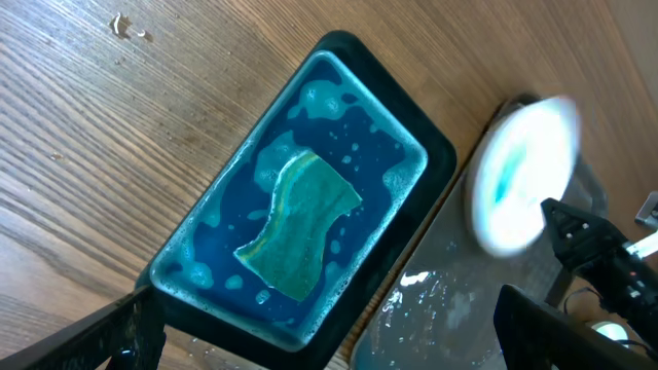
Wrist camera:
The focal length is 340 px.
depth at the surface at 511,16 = 39.7 cm
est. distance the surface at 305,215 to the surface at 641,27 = 56.7 cm
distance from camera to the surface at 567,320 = 7.0 cm
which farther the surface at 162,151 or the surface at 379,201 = The surface at 379,201
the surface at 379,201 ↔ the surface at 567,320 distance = 28.2 cm
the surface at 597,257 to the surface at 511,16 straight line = 29.3 cm
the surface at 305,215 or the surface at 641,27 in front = The surface at 305,215
